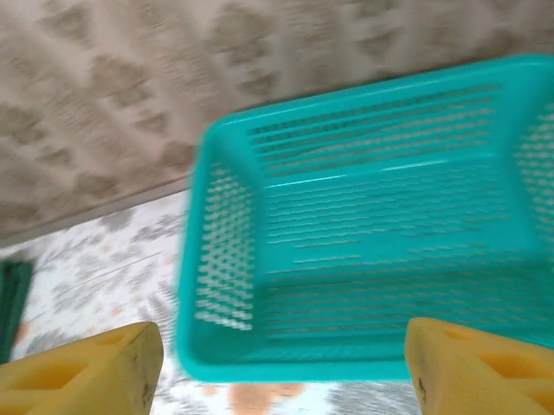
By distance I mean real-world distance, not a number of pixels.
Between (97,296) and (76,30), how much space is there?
0.309 metres

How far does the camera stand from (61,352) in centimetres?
7.3

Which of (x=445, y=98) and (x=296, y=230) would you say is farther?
(x=296, y=230)

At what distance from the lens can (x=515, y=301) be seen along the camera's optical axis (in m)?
0.307

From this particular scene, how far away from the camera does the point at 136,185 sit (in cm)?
51.1

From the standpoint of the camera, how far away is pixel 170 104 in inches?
15.69

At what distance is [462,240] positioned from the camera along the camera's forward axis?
1.130 ft

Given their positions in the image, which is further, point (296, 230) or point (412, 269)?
point (296, 230)

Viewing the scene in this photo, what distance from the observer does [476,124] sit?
1.172ft

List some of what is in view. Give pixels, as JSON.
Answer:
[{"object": "teal mesh basket", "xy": [363, 243]}]

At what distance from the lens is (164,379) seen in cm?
35.9

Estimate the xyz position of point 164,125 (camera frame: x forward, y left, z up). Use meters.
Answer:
(0.423, 0.145, 0.102)

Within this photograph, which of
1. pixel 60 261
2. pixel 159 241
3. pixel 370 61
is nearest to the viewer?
pixel 370 61

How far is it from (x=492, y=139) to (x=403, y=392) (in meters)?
0.280

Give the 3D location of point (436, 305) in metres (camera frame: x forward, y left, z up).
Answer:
(0.323, -0.151, -0.095)

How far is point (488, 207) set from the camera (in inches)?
13.86

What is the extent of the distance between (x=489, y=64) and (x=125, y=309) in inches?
18.74

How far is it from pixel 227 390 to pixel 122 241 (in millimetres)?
248
